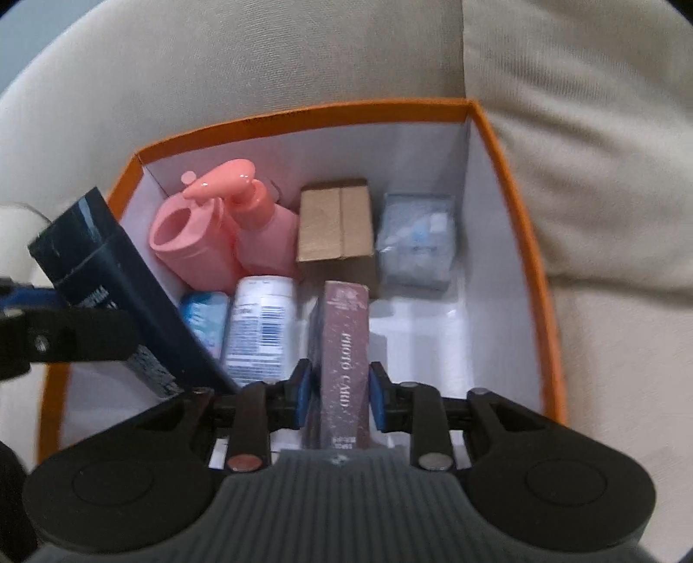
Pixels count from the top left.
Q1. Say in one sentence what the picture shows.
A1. The picture shows a black gripper closing around a slim box inside an open container of assorted small items.

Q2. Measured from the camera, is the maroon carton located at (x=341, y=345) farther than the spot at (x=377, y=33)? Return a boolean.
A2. False

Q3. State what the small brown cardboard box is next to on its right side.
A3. The small brown cardboard box is next to a greyish item that looks wrapped in clear plastic.

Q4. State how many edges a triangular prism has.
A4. A triangular prism has nine edges.

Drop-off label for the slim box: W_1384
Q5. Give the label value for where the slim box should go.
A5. The slim box should go to W_1384.

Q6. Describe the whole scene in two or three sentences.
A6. A black gripper reaches into an open white box with an orange rim, its jaws on either side of a slim maroon box. Also in the box are pink bottle-like items, a white labelled bottle, a small brown cardboard box, a clear-wrapped item and a dark box leaning at the left. Beige cushioned fabric surrounds the box.

